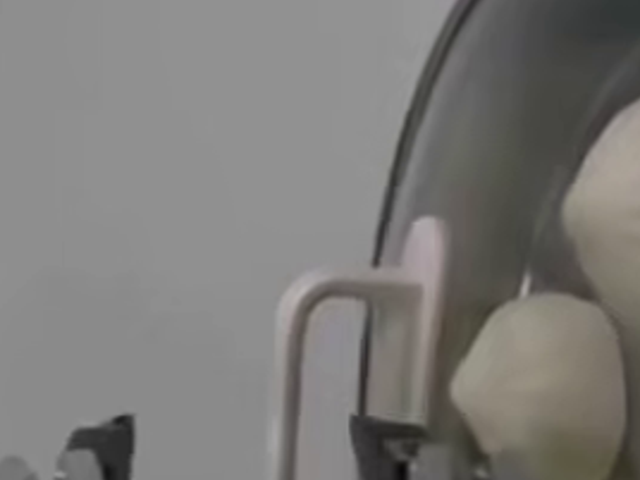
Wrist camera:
In the depth comparison of point (591, 385) and point (321, 306), the closer one is point (591, 385).
In the depth comparison of point (571, 316) and point (216, 137), the closer one is point (571, 316).
In the depth comparison of point (442, 96) and point (397, 8), the closer one is point (442, 96).
The distance from the camera to point (13, 383) is 553 mm.
The vector from point (13, 383) to point (321, 306) has a length of 235 mm.
Point (591, 385) and point (397, 8) sit about 352 mm from each other.
